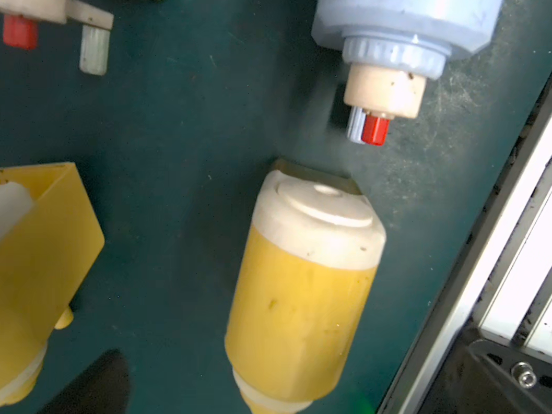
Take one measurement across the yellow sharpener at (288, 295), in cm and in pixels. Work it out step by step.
Real span ≈ 4.3 cm
Edges: (237, 280), (360, 316)
Span in pixels = √((360 - 237)² + (316 - 280)²) = 128 px
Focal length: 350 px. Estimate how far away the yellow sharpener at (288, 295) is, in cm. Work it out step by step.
Depth = focal length × real span / span in pixels = 350 × 4.3 / 128 = 11.8 cm
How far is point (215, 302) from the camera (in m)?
0.201
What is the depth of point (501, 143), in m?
0.185
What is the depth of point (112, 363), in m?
0.084
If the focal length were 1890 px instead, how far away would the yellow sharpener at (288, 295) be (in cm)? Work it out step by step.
Depth = focal length × real span / span in pixels = 1890 × 4.3 / 128 = 63.5 cm
